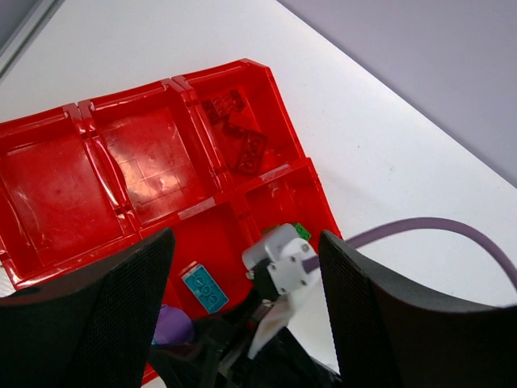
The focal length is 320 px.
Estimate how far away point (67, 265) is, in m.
0.32
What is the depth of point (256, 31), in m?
0.52
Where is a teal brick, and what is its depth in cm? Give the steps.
Position in the image: (203, 288)
Edge pixels: (196, 297), (215, 282)
Size in pixels = sqrt((215 - 196)^2 + (297 - 282)^2) = 24 px
True size ≈ 3.1 cm
Distance = focal length * true size / size in pixels = 320 * 3.1 / 24 = 41.3 cm
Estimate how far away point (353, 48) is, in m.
0.56
